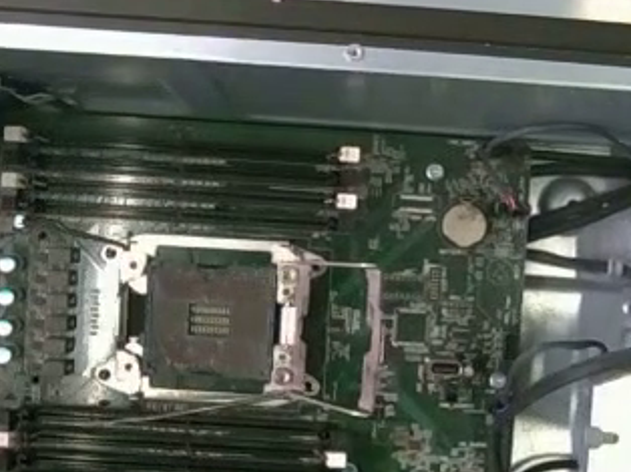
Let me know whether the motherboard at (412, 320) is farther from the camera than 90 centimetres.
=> no
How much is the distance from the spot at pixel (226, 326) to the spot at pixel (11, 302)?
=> roughly 9.8 centimetres
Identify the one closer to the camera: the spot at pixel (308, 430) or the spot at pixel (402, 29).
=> the spot at pixel (402, 29)
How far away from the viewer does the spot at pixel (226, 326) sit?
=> roughly 36.7 centimetres
